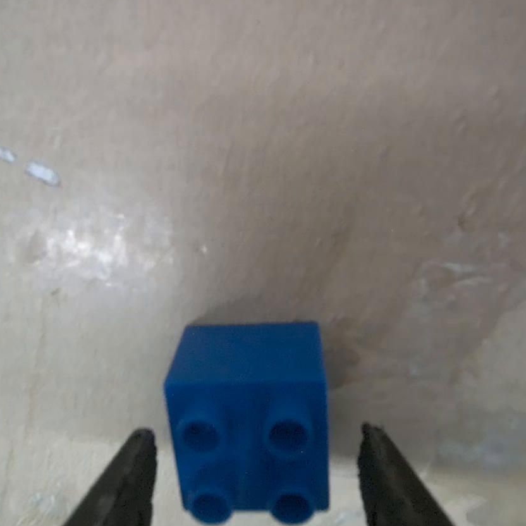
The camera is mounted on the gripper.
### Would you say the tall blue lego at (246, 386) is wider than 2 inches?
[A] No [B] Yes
A

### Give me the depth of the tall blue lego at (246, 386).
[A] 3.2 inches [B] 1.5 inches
A

